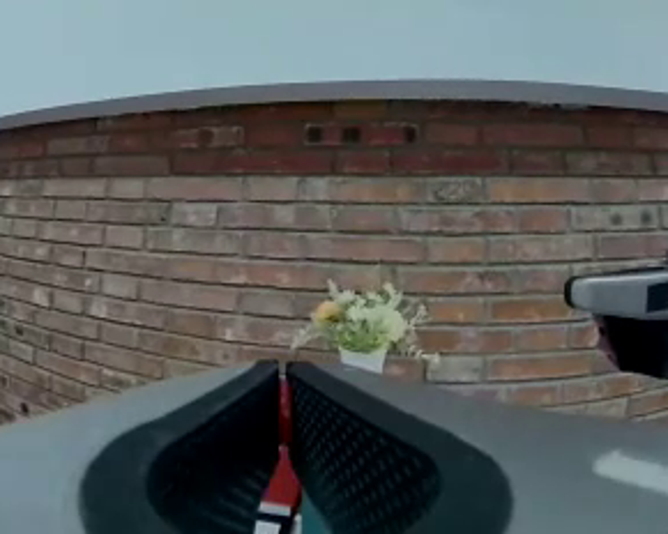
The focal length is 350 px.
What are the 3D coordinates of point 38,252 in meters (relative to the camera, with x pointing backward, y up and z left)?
(-0.739, 0.006, 0.788)

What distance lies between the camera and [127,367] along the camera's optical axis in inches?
29.15

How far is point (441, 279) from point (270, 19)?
59.2 cm

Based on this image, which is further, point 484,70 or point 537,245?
point 537,245

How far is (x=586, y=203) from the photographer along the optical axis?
65.7cm

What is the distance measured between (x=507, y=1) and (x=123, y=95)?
76.5 cm

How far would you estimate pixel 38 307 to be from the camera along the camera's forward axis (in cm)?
75.0

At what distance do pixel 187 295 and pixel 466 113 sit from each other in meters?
0.702

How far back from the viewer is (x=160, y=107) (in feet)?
2.011

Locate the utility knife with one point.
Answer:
(275,484)

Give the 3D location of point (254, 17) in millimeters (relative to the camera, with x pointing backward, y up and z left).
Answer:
(-522, 459, 136)

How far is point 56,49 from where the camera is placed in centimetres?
54.7

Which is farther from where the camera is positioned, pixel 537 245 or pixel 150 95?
pixel 537 245

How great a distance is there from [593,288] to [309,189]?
54.1cm

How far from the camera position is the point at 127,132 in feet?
2.291

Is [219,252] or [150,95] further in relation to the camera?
[219,252]

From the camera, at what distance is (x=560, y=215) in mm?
662

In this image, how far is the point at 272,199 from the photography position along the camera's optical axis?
2.272 ft
